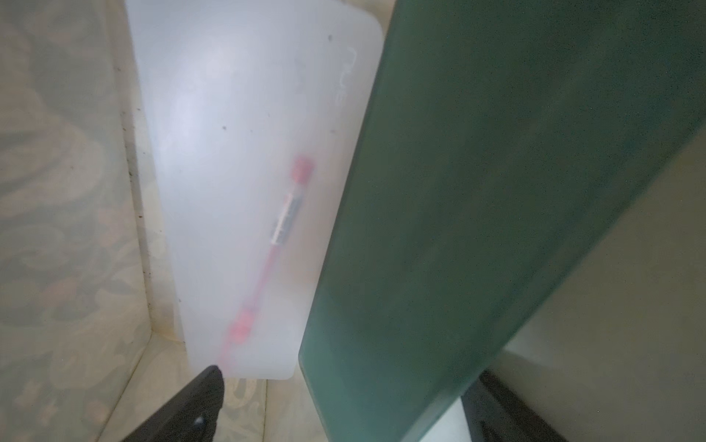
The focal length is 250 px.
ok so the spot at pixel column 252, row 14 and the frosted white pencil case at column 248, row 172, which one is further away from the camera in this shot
frosted white pencil case at column 248, row 172
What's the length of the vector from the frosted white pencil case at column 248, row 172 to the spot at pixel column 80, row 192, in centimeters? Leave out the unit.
8.7
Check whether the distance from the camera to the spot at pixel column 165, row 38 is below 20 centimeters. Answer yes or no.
yes
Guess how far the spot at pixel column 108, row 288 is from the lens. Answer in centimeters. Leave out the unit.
14.3
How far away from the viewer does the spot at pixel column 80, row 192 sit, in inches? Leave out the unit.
4.6
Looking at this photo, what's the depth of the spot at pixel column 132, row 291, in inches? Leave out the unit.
6.3
